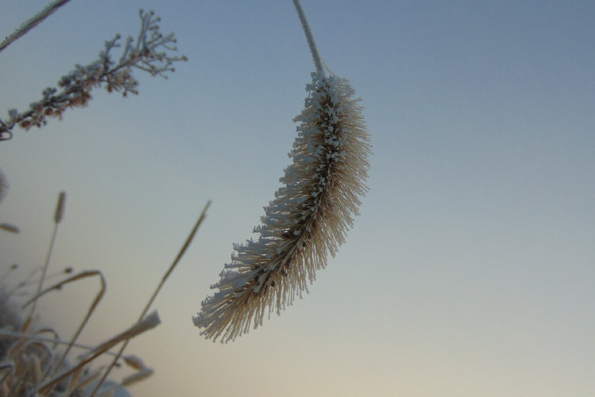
Prompt: Say the depth of point (237, 314). Report lengths in cm. Just the number.
Response: 25.3

Prompt: How far is the dry grass blade at (105, 348) to point (237, 314), in cm? Just the number.
Response: 8.7

Prompt: Does the slender twig at (153, 296) or the dry grass blade at (105, 348) sit farther from the camera?
Response: slender twig

Prompt: What's the z-distance of point (239, 289) from the camera, in cm? Just the number.
Response: 25.3

Prompt: Estimate depth: point (259, 263). Report lengths in cm. Just the number.
Response: 26.3

